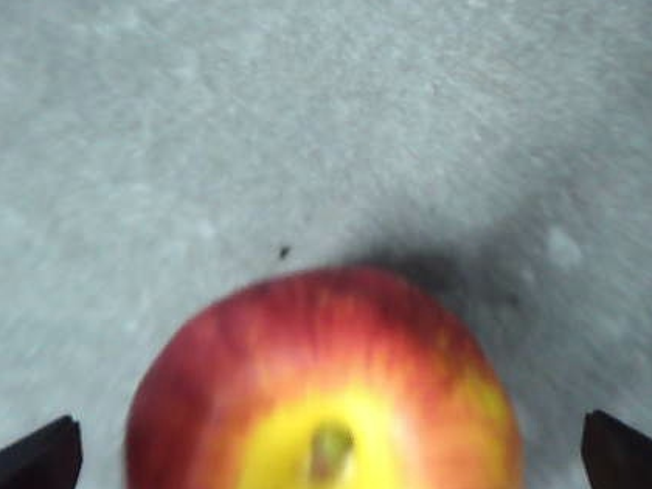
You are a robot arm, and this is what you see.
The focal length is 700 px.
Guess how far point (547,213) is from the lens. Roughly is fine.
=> roughly 17 cm
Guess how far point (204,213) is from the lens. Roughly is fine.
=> roughly 18 cm
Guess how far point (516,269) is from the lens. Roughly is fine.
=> roughly 17 cm
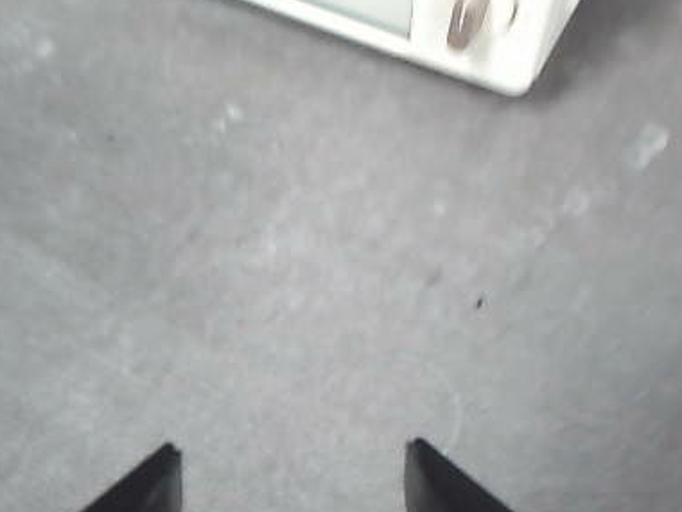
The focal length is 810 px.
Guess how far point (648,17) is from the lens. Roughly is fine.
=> roughly 47 cm
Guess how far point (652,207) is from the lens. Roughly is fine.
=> roughly 41 cm
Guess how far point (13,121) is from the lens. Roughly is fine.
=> roughly 44 cm
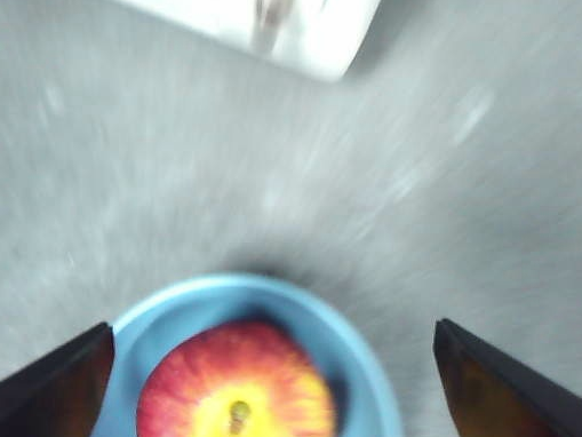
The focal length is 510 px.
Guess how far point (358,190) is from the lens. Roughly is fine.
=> roughly 26 cm
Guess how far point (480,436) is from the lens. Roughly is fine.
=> roughly 10 cm
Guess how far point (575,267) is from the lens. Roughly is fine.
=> roughly 25 cm
